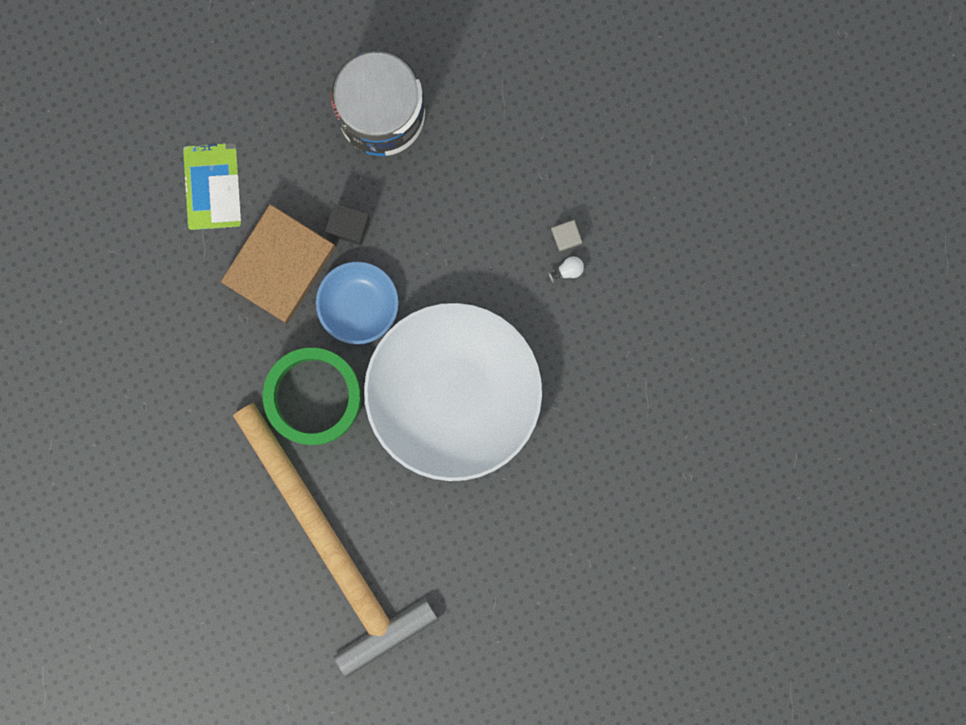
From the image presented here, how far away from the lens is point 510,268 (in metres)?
2.678

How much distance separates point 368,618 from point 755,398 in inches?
17.93

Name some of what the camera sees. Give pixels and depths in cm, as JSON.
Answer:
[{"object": "block", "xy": [567, 235], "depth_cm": 265.5}, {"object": "card", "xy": [212, 186], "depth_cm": 268.1}]

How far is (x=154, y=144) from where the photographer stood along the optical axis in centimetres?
268.4

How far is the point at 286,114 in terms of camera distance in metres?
2.685

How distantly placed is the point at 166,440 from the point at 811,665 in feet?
2.297

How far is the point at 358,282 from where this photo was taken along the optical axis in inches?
105.25

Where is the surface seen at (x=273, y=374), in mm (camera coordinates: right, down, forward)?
(-212, 12, 2626)

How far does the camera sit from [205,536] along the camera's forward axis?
2.668 metres

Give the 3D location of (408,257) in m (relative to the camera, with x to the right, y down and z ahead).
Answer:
(-0.077, -0.108, 2.679)

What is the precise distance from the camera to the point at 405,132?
2.566 metres

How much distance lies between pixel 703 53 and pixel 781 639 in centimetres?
60.7

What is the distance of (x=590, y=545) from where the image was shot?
8.751ft

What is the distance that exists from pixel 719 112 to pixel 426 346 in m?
0.387

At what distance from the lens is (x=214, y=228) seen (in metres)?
2.680
